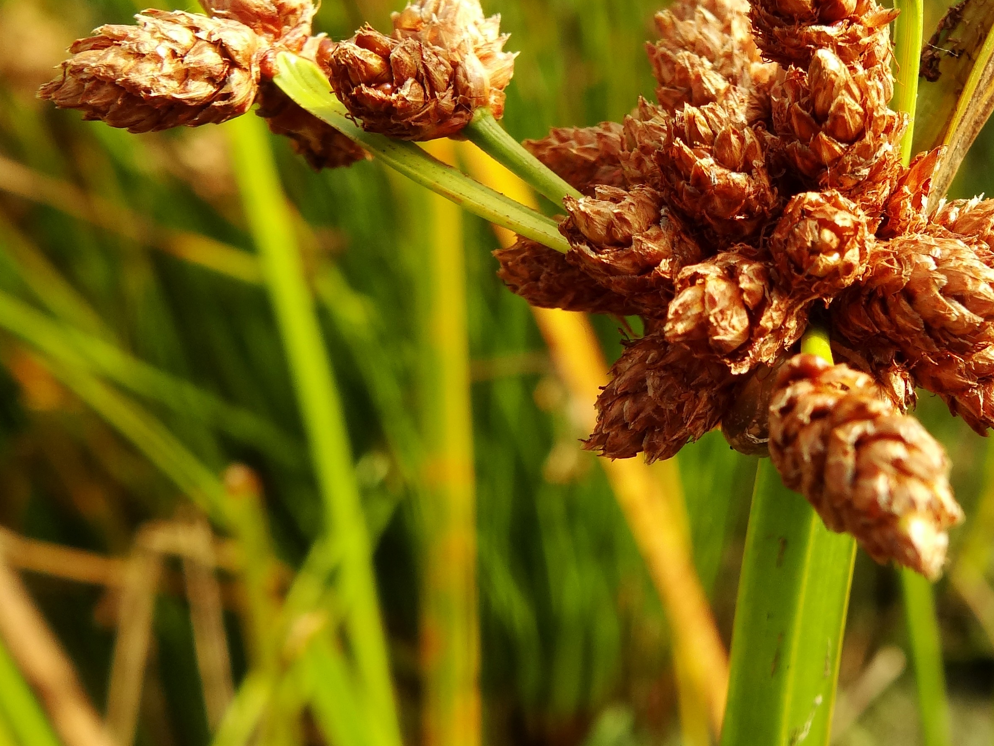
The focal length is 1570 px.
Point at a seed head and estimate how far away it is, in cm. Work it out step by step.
Pixel: (160, 71)
Opposite edges: (41, 86), (260, 63)
Apparent size = √((260 − 41)² + (86 − 63)²) = 220 px
Physical size ≈ 1.2 cm
Depth = focal length × physical size ÷ apparent size = 1570 × 1.2 ÷ 220 = 8.6 cm
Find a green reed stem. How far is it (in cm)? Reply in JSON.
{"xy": [246, 137], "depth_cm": 21.8}
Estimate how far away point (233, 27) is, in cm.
8.9
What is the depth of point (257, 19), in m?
0.091
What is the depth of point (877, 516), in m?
0.073
